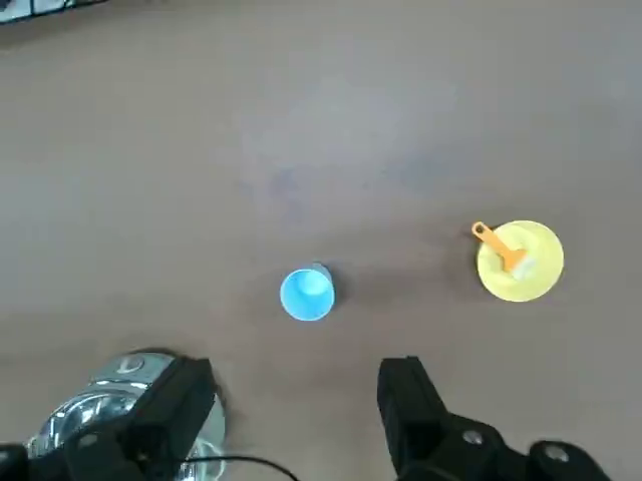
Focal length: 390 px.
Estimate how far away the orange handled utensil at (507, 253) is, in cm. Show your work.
Real size ~ 11.2 cm
Opposite edges: (474, 223), (527, 271)
Size in pixels = sqrt((527 - 474)**2 + (271 - 223)**2) = 72 px
Distance from the camera = focal length * real size / size in pixels = 390 * 11.2 / 72 = 60.7 cm
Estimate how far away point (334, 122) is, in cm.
58.2
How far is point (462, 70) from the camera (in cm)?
55.4
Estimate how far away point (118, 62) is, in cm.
59.3
